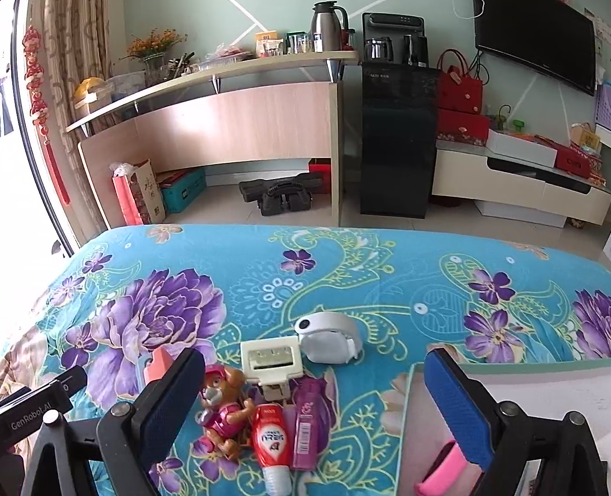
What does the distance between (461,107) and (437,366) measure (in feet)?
4.751

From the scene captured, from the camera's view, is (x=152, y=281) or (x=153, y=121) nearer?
(x=152, y=281)

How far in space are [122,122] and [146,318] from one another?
4.968 feet

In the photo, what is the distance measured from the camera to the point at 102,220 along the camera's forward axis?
123.2 centimetres

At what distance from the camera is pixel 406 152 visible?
43.04 inches

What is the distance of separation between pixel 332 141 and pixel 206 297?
0.723 m

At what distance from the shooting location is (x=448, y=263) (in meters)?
0.320

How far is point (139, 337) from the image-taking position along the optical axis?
0.264 m

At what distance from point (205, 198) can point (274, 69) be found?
854 millimetres

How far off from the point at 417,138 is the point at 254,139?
2.615ft

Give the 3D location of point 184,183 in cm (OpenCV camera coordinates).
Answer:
(-71.0, -39.0, 150.3)

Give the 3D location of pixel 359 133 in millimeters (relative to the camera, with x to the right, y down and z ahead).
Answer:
(279, -608, 1358)

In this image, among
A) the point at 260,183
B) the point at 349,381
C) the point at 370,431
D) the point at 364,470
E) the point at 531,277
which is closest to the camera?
the point at 364,470

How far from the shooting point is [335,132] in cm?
84.4

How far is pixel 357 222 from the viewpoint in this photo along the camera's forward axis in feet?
4.088

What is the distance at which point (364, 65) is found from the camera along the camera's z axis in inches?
35.51

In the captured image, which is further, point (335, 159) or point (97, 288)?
point (335, 159)

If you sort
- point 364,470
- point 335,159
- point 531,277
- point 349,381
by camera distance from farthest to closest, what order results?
1. point 335,159
2. point 531,277
3. point 349,381
4. point 364,470

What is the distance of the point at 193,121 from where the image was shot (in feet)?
4.321

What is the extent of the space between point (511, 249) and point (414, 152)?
881 millimetres

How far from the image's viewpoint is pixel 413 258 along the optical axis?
33.3cm

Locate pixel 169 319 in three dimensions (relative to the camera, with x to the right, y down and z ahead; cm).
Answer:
(-16.0, 8.1, 28.8)
